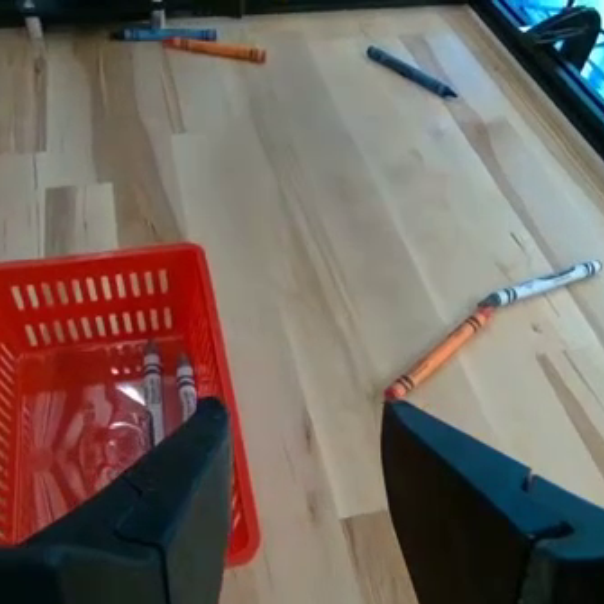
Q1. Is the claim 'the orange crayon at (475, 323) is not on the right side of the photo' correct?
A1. no

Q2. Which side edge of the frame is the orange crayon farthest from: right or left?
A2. left

